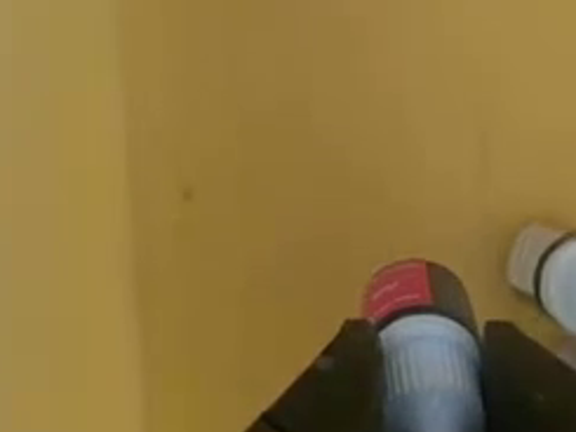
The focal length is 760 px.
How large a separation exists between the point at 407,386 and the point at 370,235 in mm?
72

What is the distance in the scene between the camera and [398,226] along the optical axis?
0.532ft

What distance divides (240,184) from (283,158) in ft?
0.034

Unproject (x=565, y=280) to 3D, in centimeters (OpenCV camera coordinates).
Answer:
(4.8, 1.1, 12.9)

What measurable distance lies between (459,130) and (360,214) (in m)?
0.028

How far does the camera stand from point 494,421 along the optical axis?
0.288 ft

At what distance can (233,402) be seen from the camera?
0.542ft

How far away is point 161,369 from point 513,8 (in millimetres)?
108

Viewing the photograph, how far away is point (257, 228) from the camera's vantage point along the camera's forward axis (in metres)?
0.163

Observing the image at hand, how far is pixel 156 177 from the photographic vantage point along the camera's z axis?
0.164 meters

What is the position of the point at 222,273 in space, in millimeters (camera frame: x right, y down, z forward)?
(-14, 12, 164)

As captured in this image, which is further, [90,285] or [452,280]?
[90,285]

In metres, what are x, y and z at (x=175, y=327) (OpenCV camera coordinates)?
(-0.024, 0.024, 0.165)

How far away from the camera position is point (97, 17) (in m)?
0.163

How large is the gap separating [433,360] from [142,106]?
94 millimetres

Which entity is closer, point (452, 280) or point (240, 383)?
point (452, 280)

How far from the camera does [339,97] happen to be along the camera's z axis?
0.161 m

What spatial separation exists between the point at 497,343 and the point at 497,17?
9.0 cm

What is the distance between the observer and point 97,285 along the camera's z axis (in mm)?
165

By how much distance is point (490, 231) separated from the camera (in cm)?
16.2
